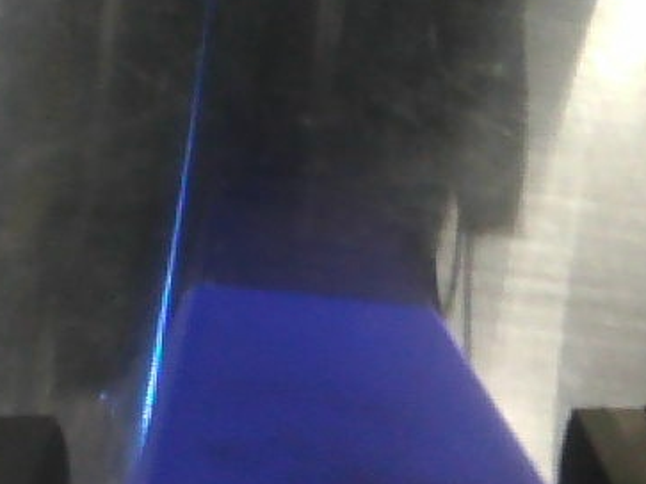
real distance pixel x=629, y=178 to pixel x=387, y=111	4.2 cm.
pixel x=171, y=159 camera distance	14.0 cm.
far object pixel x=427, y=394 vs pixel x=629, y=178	Pixel x=629, y=178.
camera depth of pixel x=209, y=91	13.9 cm.
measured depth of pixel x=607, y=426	10.4 cm.
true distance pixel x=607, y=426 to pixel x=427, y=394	2.1 cm.
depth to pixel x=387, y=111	14.2 cm.
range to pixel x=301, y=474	8.9 cm.
